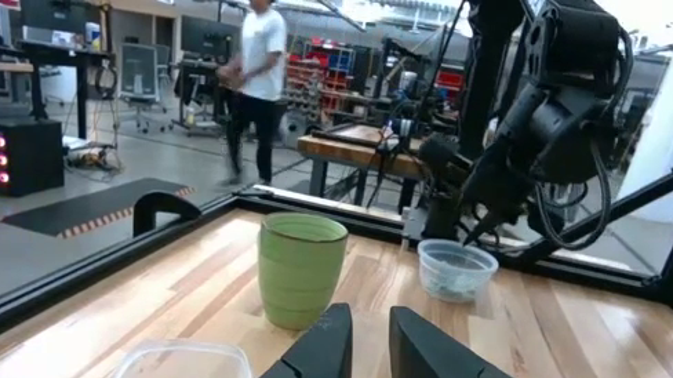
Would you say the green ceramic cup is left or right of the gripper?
To line up with the green ceramic cup, the gripper must shift left.

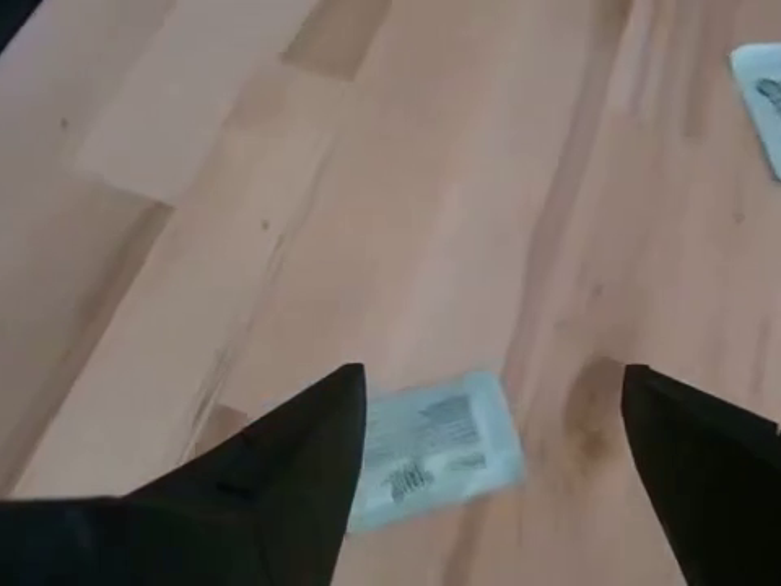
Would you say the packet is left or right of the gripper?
To line up with the packet, the gripper must shift left.

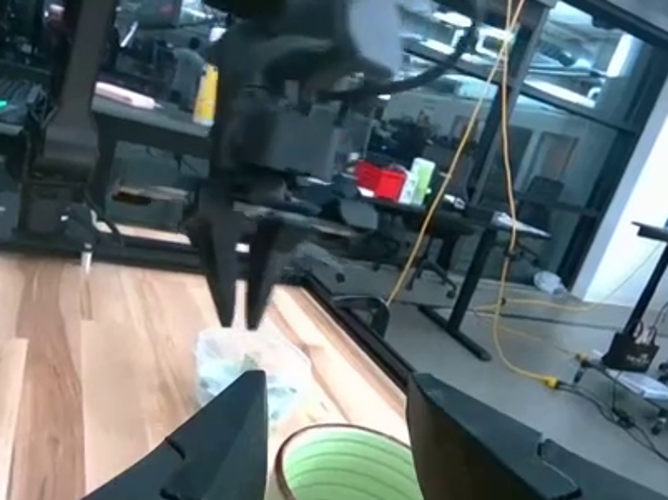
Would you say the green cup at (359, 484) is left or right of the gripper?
To line up with the green cup at (359, 484), the gripper must shift right.

